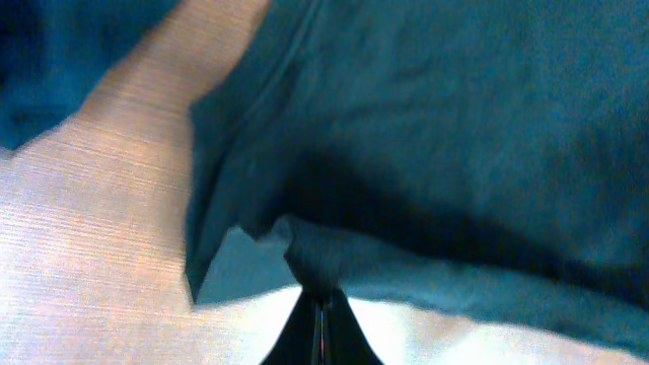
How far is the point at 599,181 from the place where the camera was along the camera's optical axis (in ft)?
0.916

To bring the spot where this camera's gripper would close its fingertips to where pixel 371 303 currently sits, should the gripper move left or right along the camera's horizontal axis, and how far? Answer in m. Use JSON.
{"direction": "right", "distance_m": 0.034}

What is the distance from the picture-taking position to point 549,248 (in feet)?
0.891

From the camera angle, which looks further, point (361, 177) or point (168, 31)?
point (361, 177)

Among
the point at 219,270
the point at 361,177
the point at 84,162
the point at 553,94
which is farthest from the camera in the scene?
the point at 553,94

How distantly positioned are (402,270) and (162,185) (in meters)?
0.153

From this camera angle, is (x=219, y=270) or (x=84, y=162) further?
(x=219, y=270)

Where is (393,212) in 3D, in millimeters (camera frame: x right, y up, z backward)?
(46, -20, -223)

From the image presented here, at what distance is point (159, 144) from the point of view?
0.550 ft

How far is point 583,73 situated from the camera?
25.3cm

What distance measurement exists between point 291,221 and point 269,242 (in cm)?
1.9

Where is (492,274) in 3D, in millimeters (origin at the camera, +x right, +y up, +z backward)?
(126, -69, -246)

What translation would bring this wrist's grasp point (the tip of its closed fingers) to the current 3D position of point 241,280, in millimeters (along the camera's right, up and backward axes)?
(-48, -23, -97)

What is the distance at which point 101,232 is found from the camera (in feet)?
0.544

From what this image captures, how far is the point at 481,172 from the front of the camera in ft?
0.784

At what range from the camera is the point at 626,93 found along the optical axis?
0.889 ft

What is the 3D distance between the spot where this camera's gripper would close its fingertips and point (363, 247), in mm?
116

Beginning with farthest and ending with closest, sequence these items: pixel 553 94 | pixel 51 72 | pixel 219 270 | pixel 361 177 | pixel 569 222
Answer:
pixel 569 222 → pixel 553 94 → pixel 361 177 → pixel 219 270 → pixel 51 72

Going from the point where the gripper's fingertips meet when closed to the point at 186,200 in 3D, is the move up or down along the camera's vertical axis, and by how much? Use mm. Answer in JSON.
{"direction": "up", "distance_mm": 25}

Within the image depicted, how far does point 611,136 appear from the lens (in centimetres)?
27.6

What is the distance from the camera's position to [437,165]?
0.227 meters

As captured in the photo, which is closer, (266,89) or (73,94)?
(73,94)

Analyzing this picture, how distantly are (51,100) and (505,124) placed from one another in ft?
0.875

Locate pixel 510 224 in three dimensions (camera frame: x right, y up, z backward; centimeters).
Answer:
(14.4, -3.2, -25.5)

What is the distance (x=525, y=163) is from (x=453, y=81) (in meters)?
0.092

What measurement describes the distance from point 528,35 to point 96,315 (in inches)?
12.66

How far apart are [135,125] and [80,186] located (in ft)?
0.129
